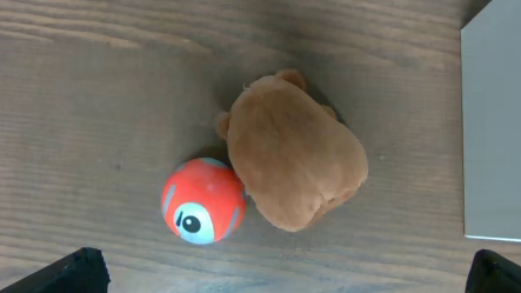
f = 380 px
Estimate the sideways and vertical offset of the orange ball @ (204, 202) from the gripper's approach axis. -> To line the gripper up with the orange ball @ (204, 202) in its own frame, it should move 4.9 centimeters to the left and 7.5 centimeters down.
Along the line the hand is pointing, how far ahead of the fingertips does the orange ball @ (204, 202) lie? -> Around 13.0 centimeters to go.
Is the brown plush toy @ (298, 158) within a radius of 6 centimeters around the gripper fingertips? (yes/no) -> no
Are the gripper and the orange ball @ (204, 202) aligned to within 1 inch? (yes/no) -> no
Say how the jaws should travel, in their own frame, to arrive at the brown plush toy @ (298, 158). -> Go 1.0 centimeters to the right, 4.0 centimeters down and 12.7 centimeters forward.
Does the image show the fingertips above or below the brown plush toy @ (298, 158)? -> In the image, the fingertips are below the brown plush toy @ (298, 158).
